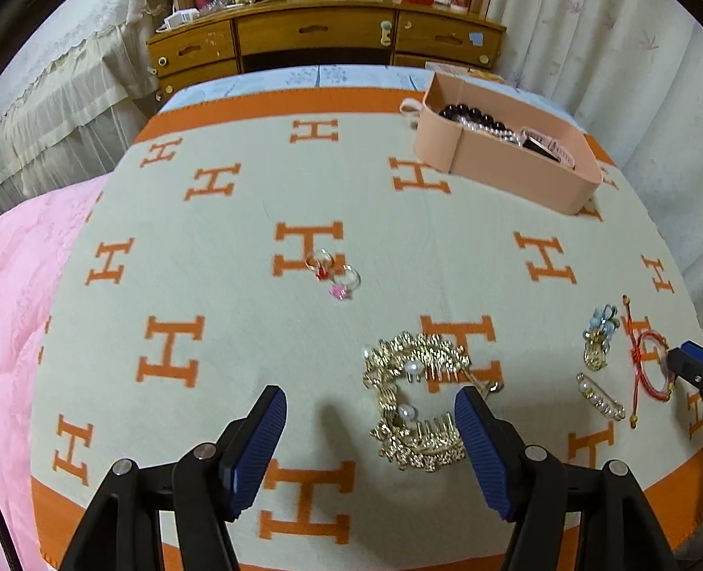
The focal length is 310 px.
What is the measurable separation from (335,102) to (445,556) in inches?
16.04

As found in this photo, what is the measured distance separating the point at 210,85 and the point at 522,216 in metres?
0.47

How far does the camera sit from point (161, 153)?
0.874ft

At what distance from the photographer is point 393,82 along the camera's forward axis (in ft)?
1.14

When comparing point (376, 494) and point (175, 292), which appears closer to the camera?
point (376, 494)

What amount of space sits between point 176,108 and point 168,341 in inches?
14.06

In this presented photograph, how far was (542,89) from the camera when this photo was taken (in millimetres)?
623

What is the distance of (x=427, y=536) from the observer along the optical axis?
0.11 meters

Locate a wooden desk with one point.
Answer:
(319, 32)

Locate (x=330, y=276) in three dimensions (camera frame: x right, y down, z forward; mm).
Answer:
(-13, -5, 183)

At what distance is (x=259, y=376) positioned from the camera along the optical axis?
5.97 inches

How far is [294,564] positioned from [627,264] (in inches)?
13.66

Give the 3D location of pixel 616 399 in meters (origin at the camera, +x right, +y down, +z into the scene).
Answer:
(0.182, 0.074, 0.139)

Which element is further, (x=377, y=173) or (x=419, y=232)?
(x=377, y=173)

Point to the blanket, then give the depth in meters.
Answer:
(220, 285), 0.180 meters

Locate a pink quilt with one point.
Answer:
(6,285)

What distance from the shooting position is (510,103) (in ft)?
0.85

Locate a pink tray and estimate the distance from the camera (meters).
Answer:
[518,174], 0.212 meters

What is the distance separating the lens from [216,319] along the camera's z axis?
6.63 inches

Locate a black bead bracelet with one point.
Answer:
(468, 114)

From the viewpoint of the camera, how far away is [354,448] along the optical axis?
134 mm

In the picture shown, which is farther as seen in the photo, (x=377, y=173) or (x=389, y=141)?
(x=389, y=141)
